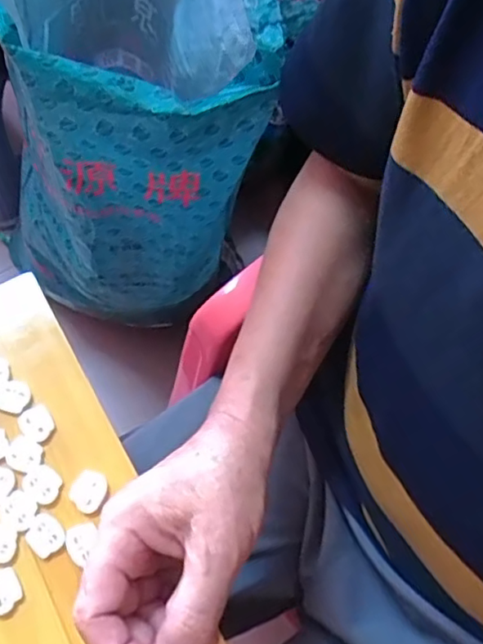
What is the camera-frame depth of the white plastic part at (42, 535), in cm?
35.2
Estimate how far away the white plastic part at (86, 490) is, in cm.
36.5
